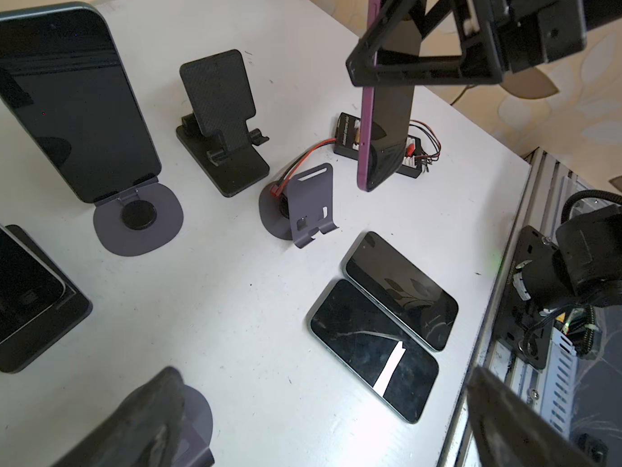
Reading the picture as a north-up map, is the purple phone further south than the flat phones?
No
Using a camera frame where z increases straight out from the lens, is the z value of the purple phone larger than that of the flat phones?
No
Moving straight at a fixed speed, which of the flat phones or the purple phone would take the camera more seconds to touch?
The flat phones
